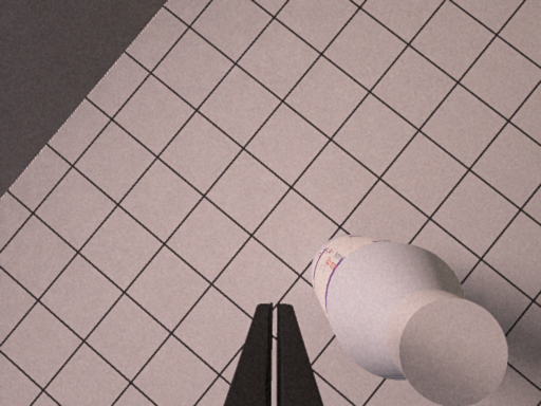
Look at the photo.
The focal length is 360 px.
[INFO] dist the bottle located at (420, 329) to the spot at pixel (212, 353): 19 cm
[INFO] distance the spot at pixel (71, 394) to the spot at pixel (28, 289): 8 cm
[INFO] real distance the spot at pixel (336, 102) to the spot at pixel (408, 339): 19 cm
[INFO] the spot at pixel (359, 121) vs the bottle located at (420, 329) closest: the bottle located at (420, 329)
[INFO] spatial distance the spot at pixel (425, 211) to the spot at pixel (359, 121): 8 cm
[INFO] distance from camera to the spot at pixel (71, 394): 25 cm
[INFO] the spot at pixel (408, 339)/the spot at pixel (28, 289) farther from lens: the spot at pixel (28, 289)
